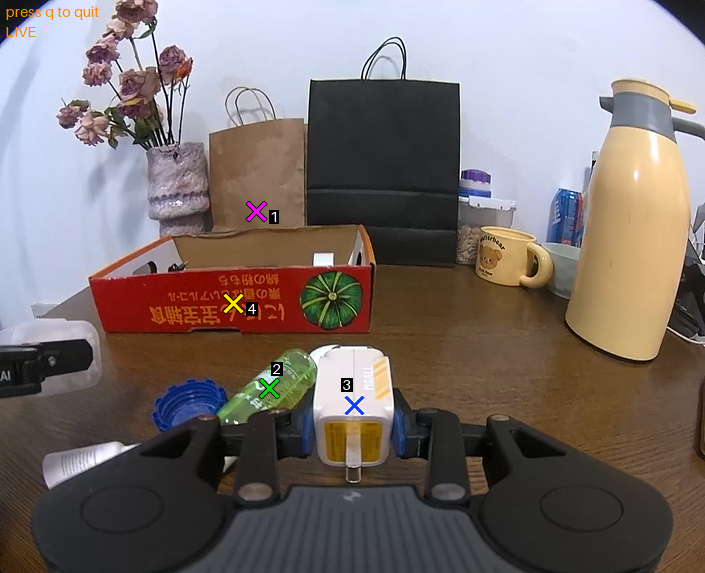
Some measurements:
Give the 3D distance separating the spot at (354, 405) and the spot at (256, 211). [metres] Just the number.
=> 0.554
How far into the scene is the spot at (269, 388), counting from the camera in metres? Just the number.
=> 0.199
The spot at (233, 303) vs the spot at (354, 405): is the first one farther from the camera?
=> yep
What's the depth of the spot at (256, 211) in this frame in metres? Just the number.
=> 0.581
